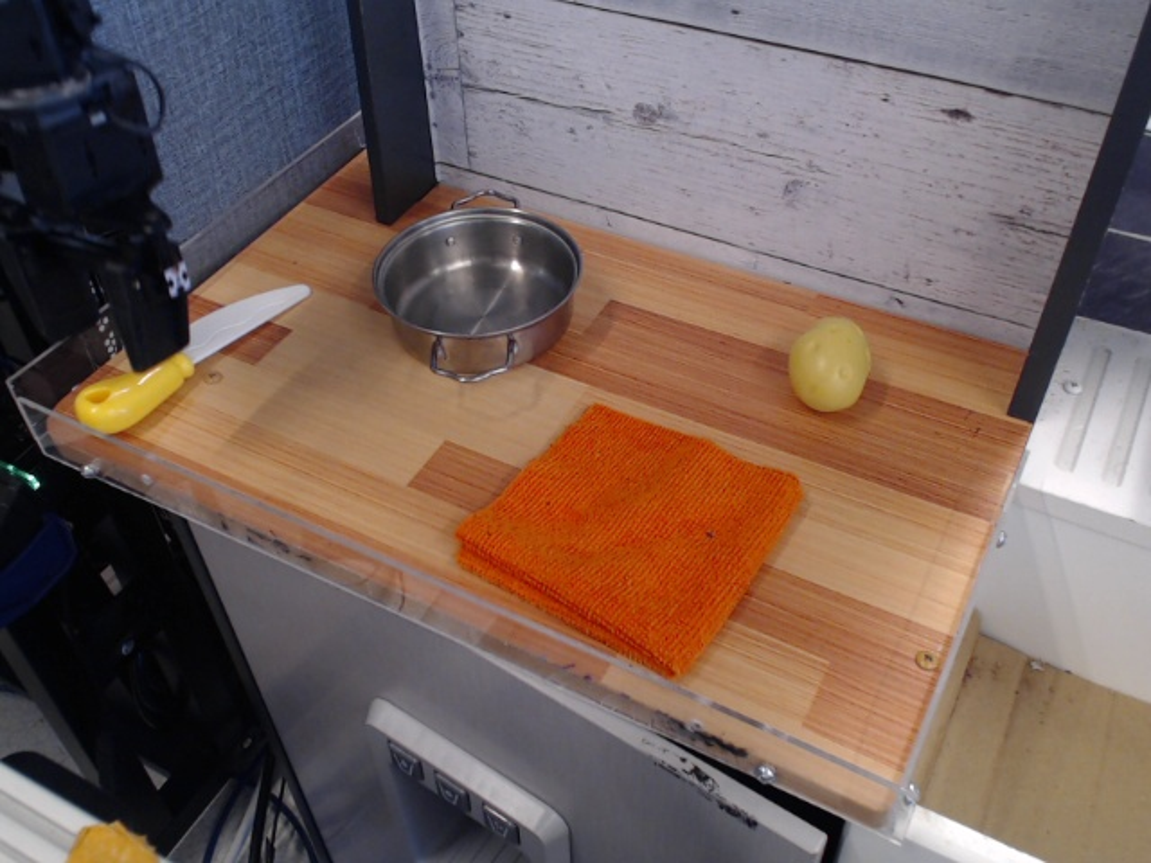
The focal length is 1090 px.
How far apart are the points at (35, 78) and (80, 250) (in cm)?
6.9
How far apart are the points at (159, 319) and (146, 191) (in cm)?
5.0
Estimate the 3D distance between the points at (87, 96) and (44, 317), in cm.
10.3
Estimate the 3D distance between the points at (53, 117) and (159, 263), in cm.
6.1
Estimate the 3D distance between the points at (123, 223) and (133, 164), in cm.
3.9
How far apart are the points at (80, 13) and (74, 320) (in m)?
0.133
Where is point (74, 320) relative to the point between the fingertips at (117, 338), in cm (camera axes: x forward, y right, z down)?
1.1, -2.3, -0.9
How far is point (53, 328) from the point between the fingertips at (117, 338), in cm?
2.9
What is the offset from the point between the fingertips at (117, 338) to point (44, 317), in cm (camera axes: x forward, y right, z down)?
-0.3, -3.0, -0.9
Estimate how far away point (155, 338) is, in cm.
43.6
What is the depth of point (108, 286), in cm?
41.2
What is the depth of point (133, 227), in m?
0.397
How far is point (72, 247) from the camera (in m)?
0.428
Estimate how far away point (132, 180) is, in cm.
42.6
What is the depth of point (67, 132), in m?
0.397
